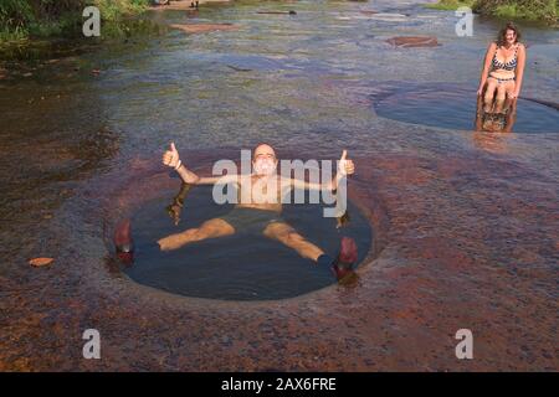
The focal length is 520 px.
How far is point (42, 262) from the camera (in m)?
4.06
